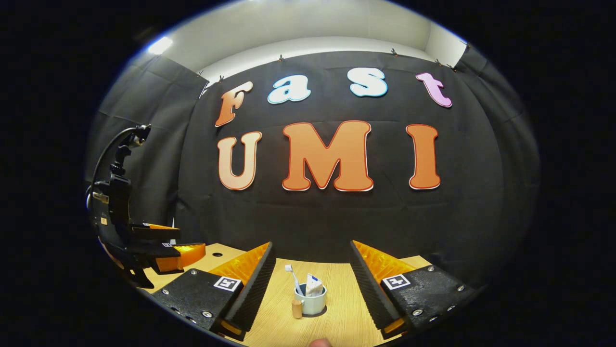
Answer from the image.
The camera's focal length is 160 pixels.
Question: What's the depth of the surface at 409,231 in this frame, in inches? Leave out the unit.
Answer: 19.6

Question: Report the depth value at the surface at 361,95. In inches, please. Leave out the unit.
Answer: 22.9

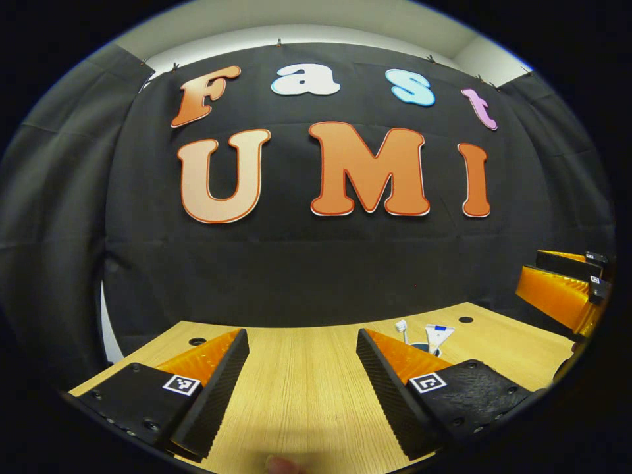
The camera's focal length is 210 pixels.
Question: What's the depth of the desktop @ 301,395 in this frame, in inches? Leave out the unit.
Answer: 10.2

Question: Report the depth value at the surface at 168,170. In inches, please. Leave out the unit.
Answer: 17.6

